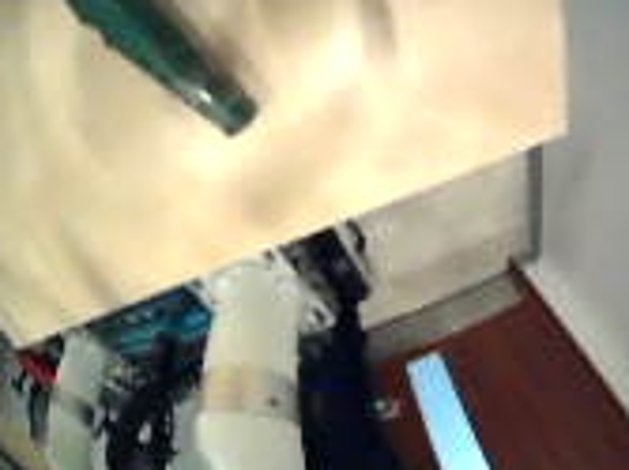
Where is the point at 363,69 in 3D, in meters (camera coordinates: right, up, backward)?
(0.027, 0.111, -0.170)

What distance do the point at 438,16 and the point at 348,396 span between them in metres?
0.734

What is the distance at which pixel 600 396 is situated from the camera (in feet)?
2.193

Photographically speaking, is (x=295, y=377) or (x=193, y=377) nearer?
(x=295, y=377)

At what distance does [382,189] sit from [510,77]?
0.142 meters

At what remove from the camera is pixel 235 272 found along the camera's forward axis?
339 millimetres

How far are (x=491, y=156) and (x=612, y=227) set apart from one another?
2.674 feet

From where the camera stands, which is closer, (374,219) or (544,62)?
(544,62)

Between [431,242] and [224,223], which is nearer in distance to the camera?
[224,223]

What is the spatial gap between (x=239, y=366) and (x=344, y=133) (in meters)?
0.216

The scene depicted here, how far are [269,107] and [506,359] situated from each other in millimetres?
1426

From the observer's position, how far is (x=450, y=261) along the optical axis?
127.9 cm

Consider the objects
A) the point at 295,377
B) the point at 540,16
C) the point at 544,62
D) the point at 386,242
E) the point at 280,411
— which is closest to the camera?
the point at 540,16

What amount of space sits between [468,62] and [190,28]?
0.648 feet

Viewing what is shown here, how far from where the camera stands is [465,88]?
169mm

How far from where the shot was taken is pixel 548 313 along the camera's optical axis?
997 millimetres

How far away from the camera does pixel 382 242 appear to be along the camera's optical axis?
119.3 centimetres

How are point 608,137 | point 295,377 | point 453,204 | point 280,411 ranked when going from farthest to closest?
1. point 453,204
2. point 608,137
3. point 295,377
4. point 280,411

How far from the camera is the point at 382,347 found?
1.531 meters

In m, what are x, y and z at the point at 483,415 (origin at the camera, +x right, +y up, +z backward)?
(0.644, -0.826, -0.980)

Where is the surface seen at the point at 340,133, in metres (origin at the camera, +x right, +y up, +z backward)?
(0.017, 0.074, -0.201)

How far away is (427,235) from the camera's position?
116.8 centimetres

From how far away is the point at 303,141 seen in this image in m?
0.206
